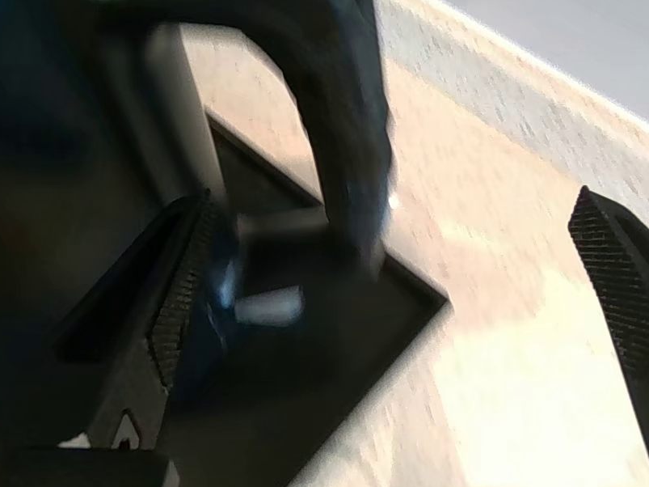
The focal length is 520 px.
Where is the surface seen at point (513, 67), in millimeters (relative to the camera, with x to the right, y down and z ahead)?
(101, -94, 270)

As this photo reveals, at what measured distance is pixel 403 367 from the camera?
228 mm

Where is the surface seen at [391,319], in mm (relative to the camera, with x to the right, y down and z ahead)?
(31, 35, 237)

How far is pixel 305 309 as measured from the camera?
24.0 centimetres

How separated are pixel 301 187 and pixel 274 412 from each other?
0.123 meters

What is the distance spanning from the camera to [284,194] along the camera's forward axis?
28.6cm

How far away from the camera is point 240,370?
225mm

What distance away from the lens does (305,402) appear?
21.9cm

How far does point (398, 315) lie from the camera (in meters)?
0.238

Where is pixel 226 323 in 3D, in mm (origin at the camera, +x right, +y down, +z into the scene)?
(-41, 34, 227)

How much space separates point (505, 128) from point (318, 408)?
183 millimetres

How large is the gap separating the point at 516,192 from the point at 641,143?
6.4 centimetres

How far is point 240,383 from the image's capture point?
0.222 metres

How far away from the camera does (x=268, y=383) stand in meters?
0.222

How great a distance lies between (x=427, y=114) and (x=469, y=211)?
2.72 inches

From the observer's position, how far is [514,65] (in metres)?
0.270

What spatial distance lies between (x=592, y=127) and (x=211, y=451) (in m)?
0.234
